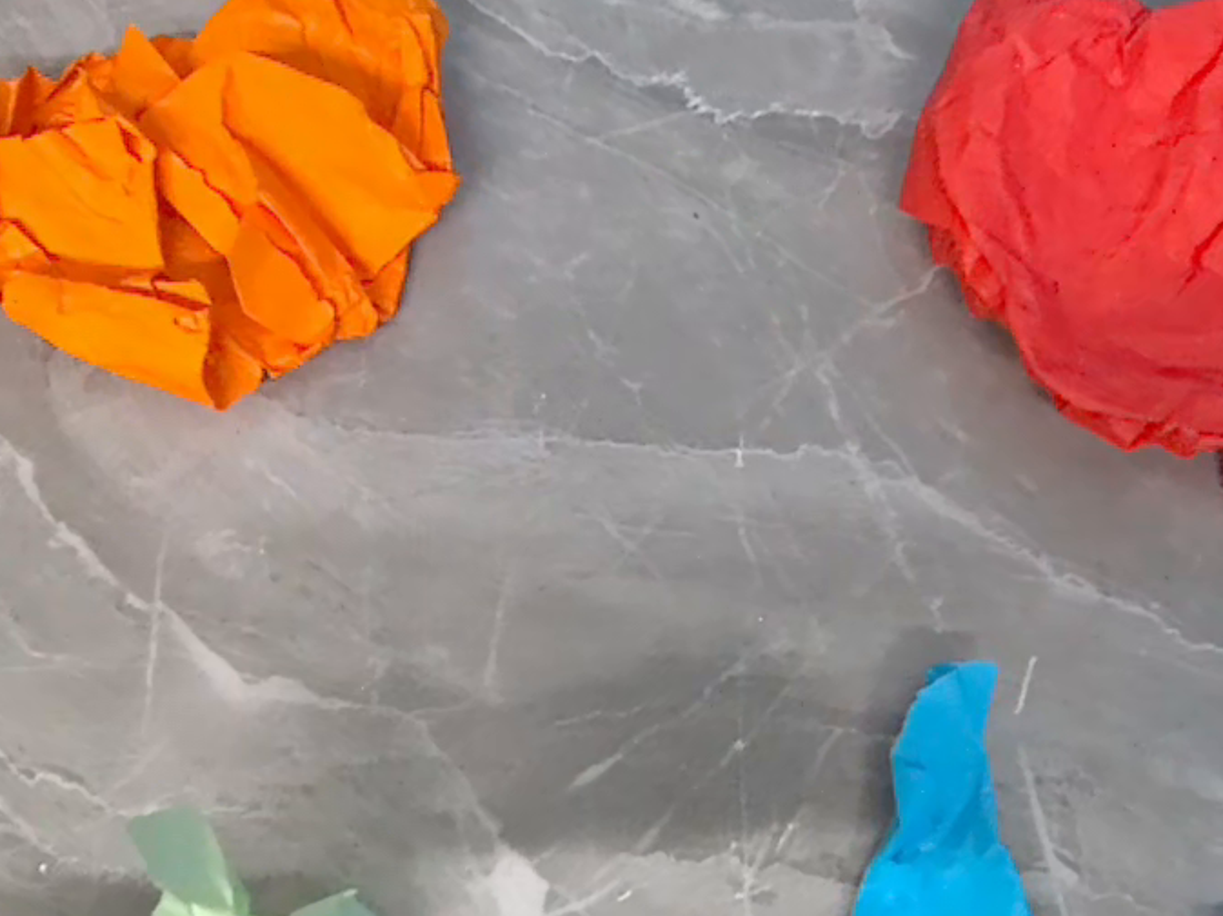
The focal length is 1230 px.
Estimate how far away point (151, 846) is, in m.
0.208
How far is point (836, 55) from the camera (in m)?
0.287
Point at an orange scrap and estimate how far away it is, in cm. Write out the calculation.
Location: (180, 202)
Endpoints: (117, 50), (257, 385)
Apparent size = √((257 − 117)² + (385 − 50)²) = 363 px
Actual size ≈ 7.6 cm
Distance = focal length × actual size / apparent size = 1230 × 7.6 / 363 = 25.8 cm
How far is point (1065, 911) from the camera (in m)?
0.227
